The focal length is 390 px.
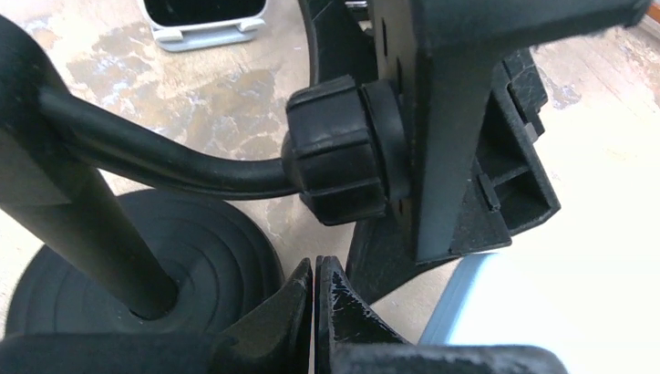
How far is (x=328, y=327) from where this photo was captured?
80 millimetres

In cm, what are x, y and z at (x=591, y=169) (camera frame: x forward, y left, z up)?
(27.2, -18.6, 1.3)

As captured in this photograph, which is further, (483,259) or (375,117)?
(483,259)

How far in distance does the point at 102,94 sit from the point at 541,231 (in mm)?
274

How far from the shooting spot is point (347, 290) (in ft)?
0.357

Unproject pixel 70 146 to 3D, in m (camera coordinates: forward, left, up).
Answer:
(0.064, 0.042, 0.006)

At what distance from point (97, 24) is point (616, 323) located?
0.361 meters

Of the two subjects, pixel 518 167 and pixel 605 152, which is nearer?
pixel 518 167

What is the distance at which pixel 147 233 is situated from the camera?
0.178 m

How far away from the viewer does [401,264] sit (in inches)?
5.45

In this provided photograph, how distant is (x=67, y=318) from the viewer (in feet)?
0.519

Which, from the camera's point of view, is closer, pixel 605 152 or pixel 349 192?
pixel 349 192

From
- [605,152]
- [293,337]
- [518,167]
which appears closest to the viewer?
[293,337]

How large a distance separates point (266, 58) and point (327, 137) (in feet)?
0.675

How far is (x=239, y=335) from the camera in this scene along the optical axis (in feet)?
0.253

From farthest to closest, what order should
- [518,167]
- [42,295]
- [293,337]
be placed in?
[42,295] → [518,167] → [293,337]

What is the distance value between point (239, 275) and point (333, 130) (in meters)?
0.120

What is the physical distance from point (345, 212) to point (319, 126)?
2.0cm

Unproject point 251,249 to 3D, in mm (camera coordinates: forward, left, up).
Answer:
(185, 37, -29)

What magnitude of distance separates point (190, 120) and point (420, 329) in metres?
0.172

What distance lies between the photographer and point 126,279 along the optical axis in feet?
0.396

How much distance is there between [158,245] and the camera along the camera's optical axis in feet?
0.578

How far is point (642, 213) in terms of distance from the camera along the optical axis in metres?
0.261
